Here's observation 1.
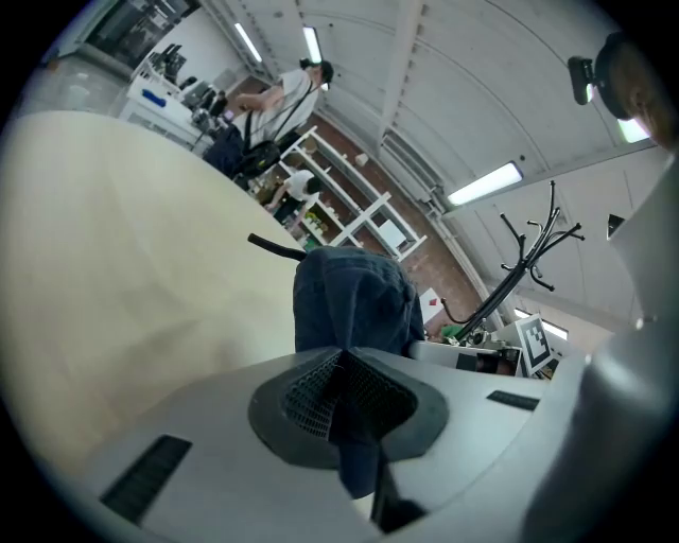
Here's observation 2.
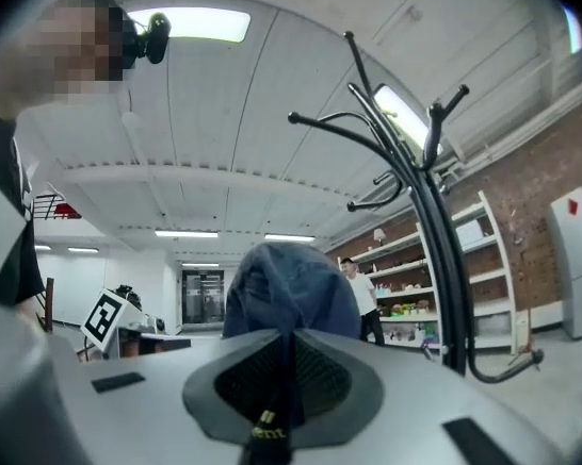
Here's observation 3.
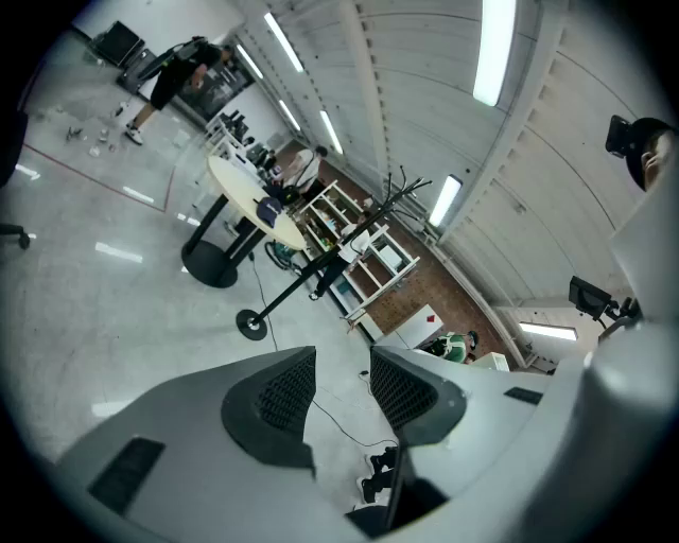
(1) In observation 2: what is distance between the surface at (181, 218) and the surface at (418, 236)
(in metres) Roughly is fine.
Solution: 4.38 m
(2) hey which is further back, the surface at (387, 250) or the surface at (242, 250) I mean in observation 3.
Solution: the surface at (387, 250)
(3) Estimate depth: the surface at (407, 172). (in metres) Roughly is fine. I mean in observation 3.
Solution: 2.82 m
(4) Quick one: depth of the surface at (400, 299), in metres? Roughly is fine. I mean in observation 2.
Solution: 2.51 m
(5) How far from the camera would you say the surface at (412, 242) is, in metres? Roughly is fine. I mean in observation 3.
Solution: 3.82 m
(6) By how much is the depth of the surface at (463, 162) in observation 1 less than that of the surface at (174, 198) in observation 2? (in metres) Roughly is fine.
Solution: 0.73 m
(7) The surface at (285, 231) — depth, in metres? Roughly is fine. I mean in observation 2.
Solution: 4.31 m
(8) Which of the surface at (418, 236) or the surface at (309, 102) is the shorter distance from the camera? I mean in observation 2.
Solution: the surface at (309, 102)
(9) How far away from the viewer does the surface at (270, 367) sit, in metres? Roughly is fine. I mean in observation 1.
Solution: 0.08 m
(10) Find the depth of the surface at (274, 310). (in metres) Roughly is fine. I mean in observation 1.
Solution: 0.28 m
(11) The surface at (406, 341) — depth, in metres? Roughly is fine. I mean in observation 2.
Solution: 1.94 m
